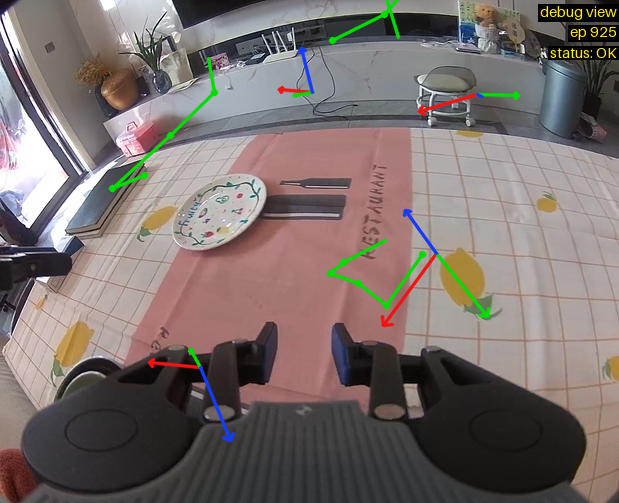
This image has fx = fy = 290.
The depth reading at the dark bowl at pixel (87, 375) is 16.5 centimeters.
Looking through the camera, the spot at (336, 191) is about 36.7 centimeters away.
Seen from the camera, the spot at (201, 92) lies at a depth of 155.2 centimeters.
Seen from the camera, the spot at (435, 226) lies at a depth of 29.9 centimeters.
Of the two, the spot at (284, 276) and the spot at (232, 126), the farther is the spot at (232, 126).
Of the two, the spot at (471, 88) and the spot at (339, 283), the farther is the spot at (471, 88).
